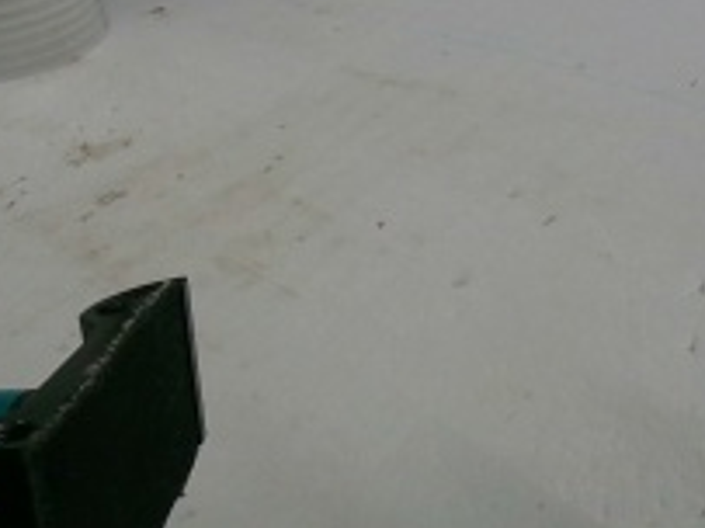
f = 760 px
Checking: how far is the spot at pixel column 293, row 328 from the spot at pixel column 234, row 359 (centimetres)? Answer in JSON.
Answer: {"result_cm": 1.5}
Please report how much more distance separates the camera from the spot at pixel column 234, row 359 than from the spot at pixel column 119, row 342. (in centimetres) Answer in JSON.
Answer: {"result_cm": 9.0}
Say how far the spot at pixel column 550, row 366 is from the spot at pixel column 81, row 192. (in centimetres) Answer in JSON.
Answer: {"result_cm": 14.9}
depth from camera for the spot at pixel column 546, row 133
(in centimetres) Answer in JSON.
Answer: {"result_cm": 22.5}
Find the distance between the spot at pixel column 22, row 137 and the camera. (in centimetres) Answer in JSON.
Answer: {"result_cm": 26.2}
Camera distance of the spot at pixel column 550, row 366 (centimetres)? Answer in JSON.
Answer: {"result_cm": 15.6}
